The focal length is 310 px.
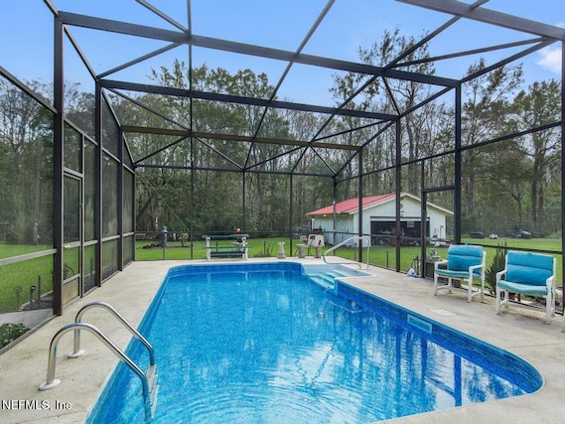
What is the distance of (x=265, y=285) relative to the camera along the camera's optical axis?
23.2ft

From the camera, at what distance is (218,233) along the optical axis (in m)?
10.5

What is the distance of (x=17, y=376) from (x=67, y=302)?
2.10m

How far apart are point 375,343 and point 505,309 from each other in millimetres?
2179

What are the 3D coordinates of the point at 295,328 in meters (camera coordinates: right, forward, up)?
(0.18, 4.37, -1.64)

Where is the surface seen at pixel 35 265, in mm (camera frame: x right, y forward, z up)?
(-2767, 3422, -599)

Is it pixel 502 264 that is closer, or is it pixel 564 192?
pixel 564 192

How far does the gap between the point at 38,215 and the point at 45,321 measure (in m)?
1.32

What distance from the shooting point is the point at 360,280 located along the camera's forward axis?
21.3 ft

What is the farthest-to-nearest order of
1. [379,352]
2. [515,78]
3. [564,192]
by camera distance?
[515,78]
[564,192]
[379,352]

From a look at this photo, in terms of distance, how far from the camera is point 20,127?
313cm

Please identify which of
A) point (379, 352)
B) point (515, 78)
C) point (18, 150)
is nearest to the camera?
point (18, 150)

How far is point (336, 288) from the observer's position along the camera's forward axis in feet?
21.3

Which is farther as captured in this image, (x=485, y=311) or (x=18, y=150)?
(x=485, y=311)

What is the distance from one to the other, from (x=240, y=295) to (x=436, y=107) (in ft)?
18.8

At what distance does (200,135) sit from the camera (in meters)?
8.01

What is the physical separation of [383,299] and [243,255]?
533cm

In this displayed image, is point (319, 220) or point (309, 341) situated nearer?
point (309, 341)

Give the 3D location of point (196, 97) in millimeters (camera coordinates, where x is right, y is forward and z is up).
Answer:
(-1768, 6298, 2333)

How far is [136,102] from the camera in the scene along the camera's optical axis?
263 inches

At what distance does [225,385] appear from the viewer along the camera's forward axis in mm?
2842

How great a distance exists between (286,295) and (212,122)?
529 cm

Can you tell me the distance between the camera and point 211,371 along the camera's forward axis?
3097mm
